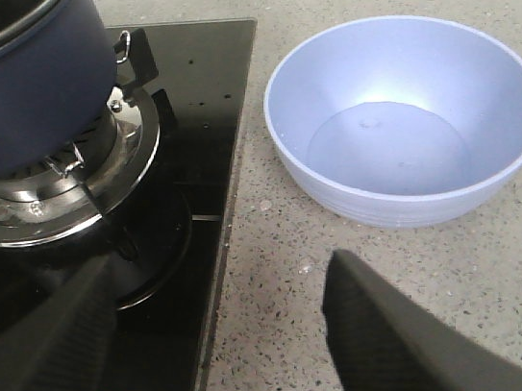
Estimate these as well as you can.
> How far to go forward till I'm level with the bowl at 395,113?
23.4 centimetres or so.
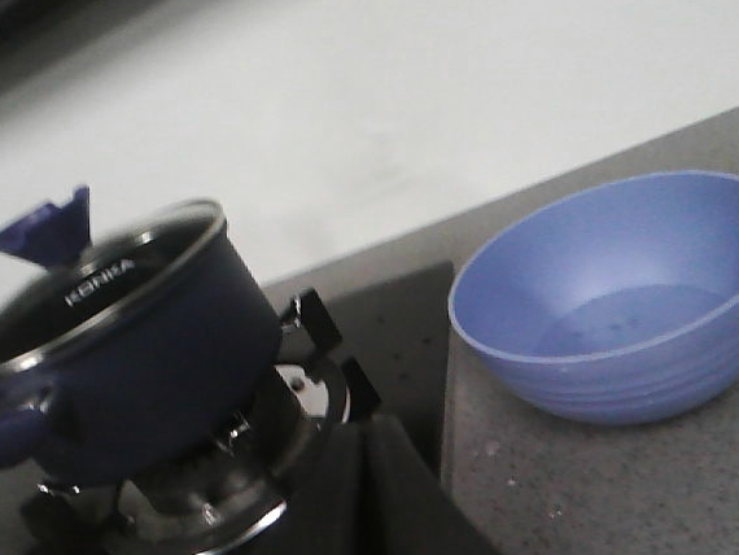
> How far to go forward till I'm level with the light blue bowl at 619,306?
23.1 centimetres or so.
